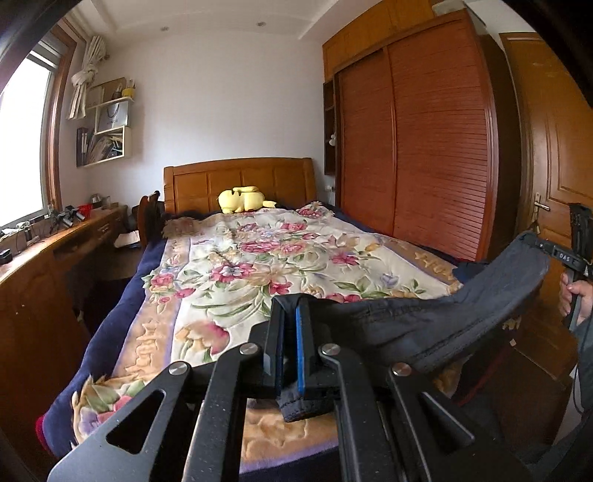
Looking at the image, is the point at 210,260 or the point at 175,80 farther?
the point at 175,80

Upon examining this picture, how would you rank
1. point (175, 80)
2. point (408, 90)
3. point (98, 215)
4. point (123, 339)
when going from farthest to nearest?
point (175, 80) > point (98, 215) > point (408, 90) > point (123, 339)

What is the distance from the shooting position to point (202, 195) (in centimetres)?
187.8

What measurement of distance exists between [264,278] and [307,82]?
2.122 meters

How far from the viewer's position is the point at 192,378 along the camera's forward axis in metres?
0.062

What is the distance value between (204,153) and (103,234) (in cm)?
114.1

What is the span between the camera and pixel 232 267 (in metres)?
0.997

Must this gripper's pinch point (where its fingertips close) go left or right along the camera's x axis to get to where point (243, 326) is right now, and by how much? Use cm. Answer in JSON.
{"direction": "left", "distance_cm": 13.9}

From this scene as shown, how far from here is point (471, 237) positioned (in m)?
0.857

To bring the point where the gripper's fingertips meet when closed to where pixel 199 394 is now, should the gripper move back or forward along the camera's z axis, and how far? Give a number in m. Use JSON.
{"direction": "back", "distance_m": 0.072}

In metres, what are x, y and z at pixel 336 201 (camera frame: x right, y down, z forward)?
(0.408, -0.435, 2.019)

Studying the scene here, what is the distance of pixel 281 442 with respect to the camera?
287mm

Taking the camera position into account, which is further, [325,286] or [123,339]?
[325,286]

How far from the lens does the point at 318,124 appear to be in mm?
2104

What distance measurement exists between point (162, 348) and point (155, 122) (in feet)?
6.587

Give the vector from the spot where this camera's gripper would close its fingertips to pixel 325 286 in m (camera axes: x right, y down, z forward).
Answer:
(0.129, 0.102, 0.709)

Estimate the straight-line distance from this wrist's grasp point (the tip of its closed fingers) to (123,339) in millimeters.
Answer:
656

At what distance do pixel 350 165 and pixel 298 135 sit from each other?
2.281 feet

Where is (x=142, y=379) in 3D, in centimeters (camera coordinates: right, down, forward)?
(-35.7, 31.1, 39.5)

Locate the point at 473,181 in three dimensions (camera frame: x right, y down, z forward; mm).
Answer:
(862, -322, 792)

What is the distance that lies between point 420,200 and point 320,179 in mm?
1316

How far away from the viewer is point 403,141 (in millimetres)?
1172

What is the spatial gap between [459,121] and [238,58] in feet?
6.627

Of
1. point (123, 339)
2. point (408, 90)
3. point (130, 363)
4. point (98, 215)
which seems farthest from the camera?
point (98, 215)

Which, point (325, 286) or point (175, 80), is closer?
point (325, 286)

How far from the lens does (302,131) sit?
2087 mm

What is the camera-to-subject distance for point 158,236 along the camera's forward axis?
1.372 metres
